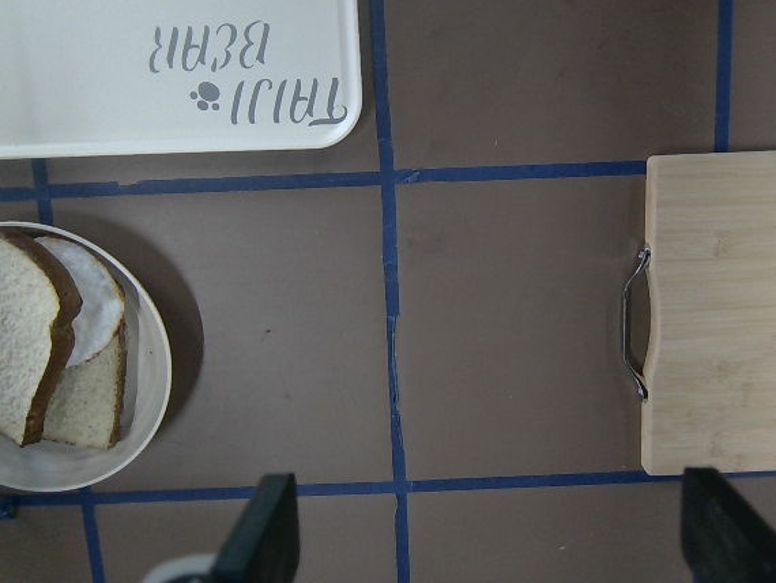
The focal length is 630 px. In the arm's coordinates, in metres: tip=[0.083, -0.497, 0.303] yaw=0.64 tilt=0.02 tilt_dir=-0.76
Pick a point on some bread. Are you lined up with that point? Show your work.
Bread: at (41, 303)
Spot straight below the gripper: (454, 287)
Error right in the picture ≈ -0.272 m
Error up in the picture ≈ 0.002 m
Picture right, in the arm's axes = (cos(yaw), sin(yaw)) = (cos(0.64), sin(0.64)) = (0.802, 0.597)
Picture up, in the arm's axes = (-sin(yaw), cos(yaw)) = (-0.597, 0.802)
Move = error right · picture right + error up · picture up = -0.272 · (0.802, 0.597) + 0.002 · (-0.597, 0.802) = (-0.219, -0.161) m
New position = tip + move = (0.083, -0.497) + (-0.219, -0.161) = (-0.136, -0.658) m
Length of the move = √((-0.219)² + (-0.161)²) = 0.272 m
Lined up (within 0.02 m)? 0.272 ≥ 0.02, so no
